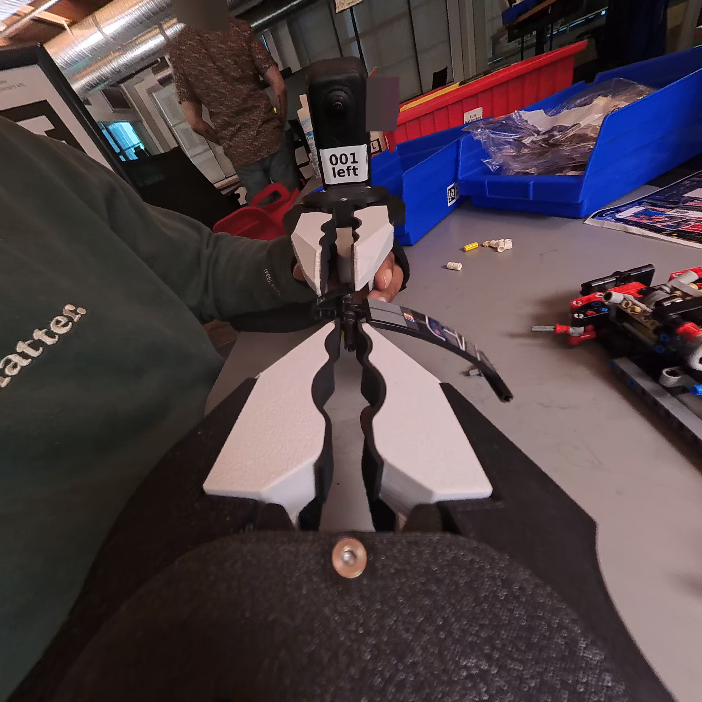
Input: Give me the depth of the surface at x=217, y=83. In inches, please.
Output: 66.2in
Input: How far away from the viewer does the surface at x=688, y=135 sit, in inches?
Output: 13.5in
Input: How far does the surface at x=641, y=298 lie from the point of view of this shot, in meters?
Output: 0.197m
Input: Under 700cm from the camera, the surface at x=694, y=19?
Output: yes
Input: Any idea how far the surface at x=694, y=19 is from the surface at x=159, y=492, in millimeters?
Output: 6459mm
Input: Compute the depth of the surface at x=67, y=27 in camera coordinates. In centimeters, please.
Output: 363.8cm
